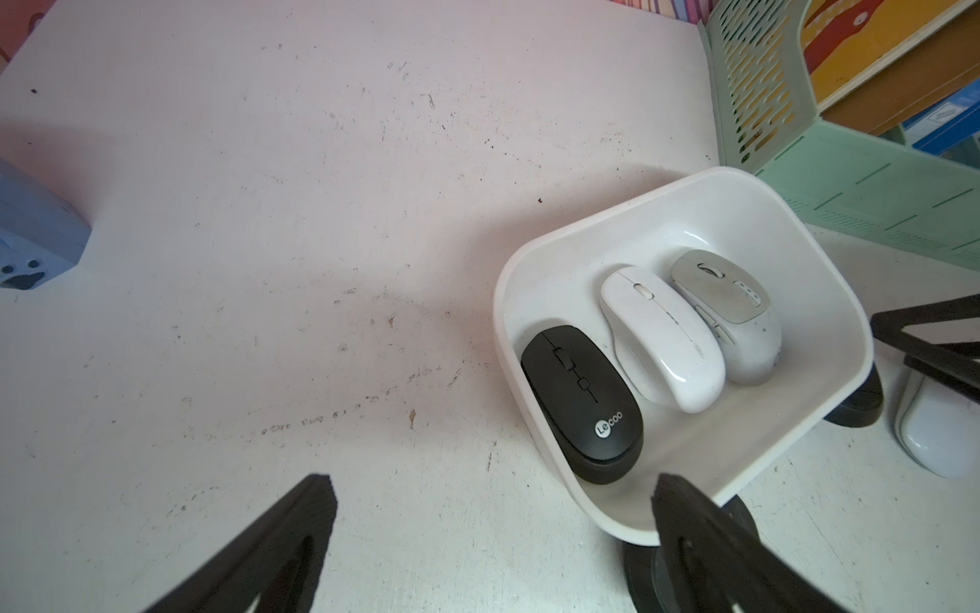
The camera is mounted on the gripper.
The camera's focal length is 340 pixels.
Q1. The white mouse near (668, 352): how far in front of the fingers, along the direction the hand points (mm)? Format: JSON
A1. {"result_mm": 131}

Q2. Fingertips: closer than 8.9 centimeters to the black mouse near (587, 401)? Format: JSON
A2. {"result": false}

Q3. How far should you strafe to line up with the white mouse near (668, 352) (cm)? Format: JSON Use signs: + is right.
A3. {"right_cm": 12.0}

